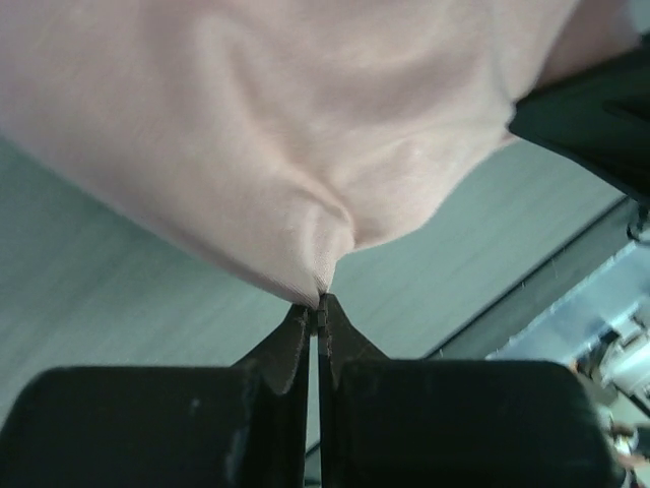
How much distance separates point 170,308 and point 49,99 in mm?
86

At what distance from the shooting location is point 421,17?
12.1 cm

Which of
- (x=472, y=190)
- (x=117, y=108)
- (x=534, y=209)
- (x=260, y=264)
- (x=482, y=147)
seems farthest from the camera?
(x=534, y=209)

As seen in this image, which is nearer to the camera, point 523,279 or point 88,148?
point 88,148

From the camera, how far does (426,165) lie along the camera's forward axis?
0.152 m

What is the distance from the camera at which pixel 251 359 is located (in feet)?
0.273

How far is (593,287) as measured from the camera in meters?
0.456

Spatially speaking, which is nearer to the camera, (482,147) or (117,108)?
(117,108)

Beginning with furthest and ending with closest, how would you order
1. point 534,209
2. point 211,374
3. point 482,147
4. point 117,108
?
1. point 534,209
2. point 482,147
3. point 117,108
4. point 211,374

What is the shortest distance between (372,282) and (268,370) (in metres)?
0.142

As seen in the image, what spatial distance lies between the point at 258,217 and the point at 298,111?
3.5 centimetres

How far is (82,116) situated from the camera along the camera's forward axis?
9.3cm

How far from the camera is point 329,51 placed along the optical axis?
0.115m

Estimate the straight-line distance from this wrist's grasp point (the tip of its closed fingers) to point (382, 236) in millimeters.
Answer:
37

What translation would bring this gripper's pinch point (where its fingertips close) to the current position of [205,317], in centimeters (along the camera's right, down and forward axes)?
(-4.7, 1.2, 1.7)

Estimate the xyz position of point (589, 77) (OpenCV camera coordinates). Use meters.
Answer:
(0.084, -0.054, 0.126)

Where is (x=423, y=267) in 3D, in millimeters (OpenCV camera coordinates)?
(56, 12, 230)

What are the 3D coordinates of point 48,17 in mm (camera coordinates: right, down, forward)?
(-56, -46, 80)

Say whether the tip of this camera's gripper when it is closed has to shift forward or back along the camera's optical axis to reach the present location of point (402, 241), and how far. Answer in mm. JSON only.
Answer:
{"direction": "forward", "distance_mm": 51}

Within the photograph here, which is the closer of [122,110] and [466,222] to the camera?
[122,110]

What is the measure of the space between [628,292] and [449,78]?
0.611m

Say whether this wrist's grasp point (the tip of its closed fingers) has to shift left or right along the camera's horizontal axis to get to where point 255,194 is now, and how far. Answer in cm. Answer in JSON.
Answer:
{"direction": "left", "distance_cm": 1.9}

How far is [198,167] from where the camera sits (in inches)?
4.47

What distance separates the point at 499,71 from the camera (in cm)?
14.1

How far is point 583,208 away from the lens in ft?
0.960

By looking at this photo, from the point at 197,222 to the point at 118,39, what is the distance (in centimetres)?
5.1
